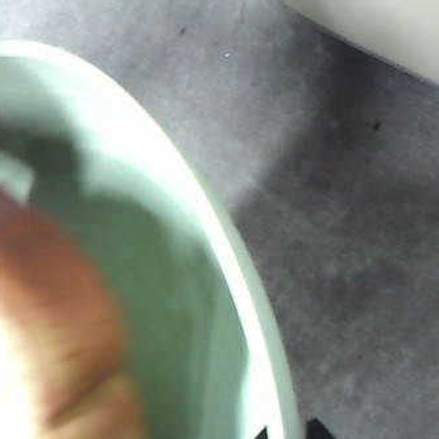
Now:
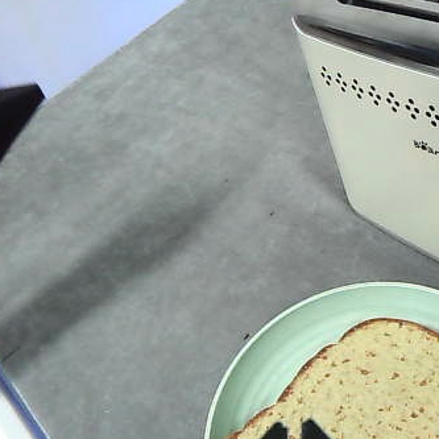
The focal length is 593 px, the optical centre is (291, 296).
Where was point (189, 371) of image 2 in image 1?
hidden
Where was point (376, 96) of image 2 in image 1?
out of view
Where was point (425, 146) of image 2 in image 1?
out of view
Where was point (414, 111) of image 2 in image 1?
out of view
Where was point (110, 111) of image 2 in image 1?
out of view
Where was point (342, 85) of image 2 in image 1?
out of view
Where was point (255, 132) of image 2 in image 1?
out of view
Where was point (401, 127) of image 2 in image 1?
out of view
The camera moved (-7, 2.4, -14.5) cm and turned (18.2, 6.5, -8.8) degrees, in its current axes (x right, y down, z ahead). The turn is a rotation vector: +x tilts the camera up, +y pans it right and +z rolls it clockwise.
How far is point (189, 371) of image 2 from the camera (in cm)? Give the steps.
Same point in image 1: hidden, so can't triangulate
Depth by eye ≈ 43.6 cm
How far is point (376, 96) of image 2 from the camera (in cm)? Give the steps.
Same point in image 1: out of view, so can't triangulate
Depth by eye ≈ 32.5 cm
